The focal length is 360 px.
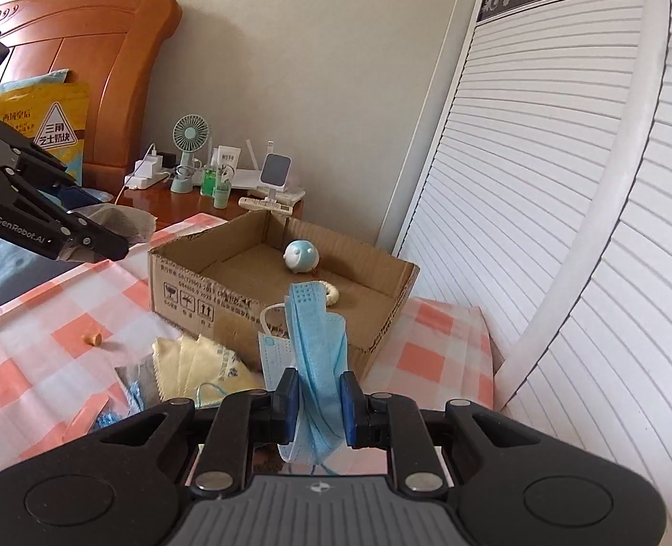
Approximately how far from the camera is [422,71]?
0.92 metres

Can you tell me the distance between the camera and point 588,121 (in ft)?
1.22

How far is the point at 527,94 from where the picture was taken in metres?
0.54

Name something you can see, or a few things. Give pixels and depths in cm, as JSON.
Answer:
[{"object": "crumpled light-blue disposable face mask", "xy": [315, 351], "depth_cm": 14.5}, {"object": "open brown cardboard box", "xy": [189, 298], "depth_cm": 33.2}, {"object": "tabletop", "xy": [22, 351], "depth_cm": 24.9}]

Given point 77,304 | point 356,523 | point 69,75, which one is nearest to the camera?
point 356,523

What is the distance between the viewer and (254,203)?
84.5 centimetres

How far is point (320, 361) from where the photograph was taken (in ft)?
0.47

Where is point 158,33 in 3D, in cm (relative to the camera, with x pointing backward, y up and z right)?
(-70.9, 65.9, -46.7)

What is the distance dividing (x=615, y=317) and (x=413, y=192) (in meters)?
0.87

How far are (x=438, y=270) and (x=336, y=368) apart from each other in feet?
2.32

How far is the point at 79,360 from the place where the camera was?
0.895ft

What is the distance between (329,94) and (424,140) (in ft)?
1.03

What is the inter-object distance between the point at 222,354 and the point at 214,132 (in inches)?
35.02

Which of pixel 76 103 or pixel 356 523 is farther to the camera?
pixel 76 103

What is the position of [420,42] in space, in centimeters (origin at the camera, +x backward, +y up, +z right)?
(-87.9, 69.0, 25.6)

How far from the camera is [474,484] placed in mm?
56

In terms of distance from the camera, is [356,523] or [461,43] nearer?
[356,523]

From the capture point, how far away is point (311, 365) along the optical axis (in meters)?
0.14
